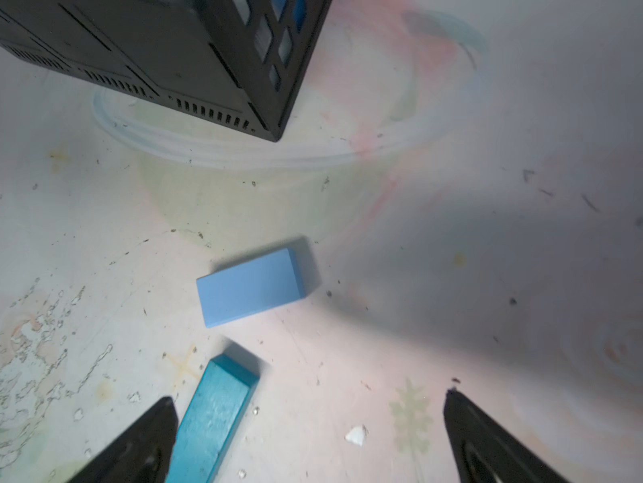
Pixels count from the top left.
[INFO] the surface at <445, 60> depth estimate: 168 millimetres
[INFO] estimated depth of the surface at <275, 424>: 157 millimetres
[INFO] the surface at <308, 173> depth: 172 millimetres
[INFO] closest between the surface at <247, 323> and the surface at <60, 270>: The surface at <247, 323>
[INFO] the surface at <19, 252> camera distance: 199 millimetres
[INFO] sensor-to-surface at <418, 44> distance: 171 millimetres
